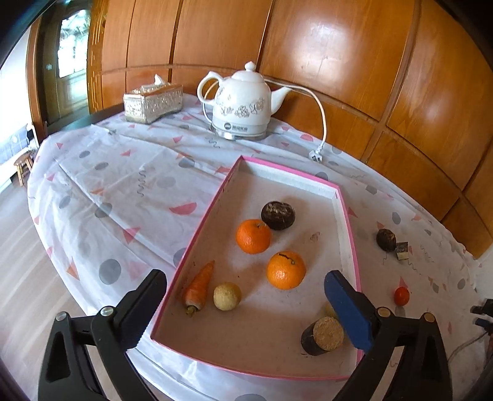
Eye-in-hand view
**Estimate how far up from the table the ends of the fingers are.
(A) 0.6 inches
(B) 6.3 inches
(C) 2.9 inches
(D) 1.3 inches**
(C) 2.9 inches

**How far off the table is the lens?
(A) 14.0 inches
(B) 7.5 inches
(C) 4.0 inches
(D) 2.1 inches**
(B) 7.5 inches

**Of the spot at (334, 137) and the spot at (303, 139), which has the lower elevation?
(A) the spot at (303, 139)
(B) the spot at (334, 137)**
(A) the spot at (303, 139)

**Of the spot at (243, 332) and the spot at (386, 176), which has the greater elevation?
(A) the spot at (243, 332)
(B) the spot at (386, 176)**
(B) the spot at (386, 176)

